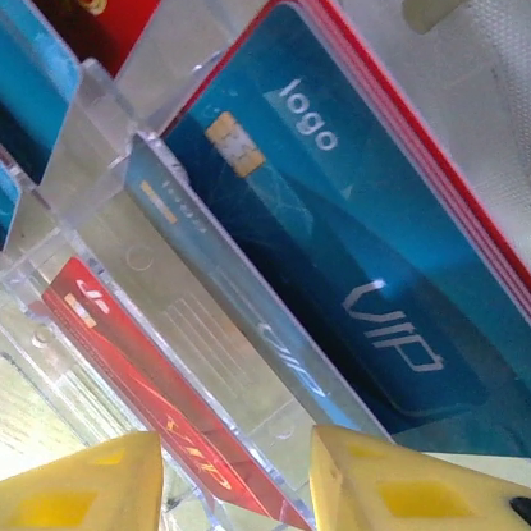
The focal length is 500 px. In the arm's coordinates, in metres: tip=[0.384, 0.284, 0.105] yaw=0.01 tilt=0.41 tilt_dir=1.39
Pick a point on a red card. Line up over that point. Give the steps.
Red card: pixel (152, 415)
Where the gripper would land: (214, 347)
Error right in the picture ≈ -0.020 m
Error up in the picture ≈ -0.010 m
Picture right, in the arm's axes = (cos(yaw), sin(yaw)) = (cos(0.01), sin(0.01)) = (1.000, 0.010)
Picture up, in the arm's axes = (-sin(yaw), cos(yaw)) = (-0.010, 1.000)
Move = error right × picture right + error up × picture up = -0.020 × (1.000, 0.010) + (-0.010) × (-0.010, 1.000) = (-0.020, -0.010) m
Target = tip + move = (0.384, 0.284) + (-0.020, -0.010) = (0.364, 0.274) m
Distance to move = √((-0.020)² + (-0.010)²) = 0.022 m
Lined up before moving (within 0.02 m)? 0.022 ≥ 0.02, so no
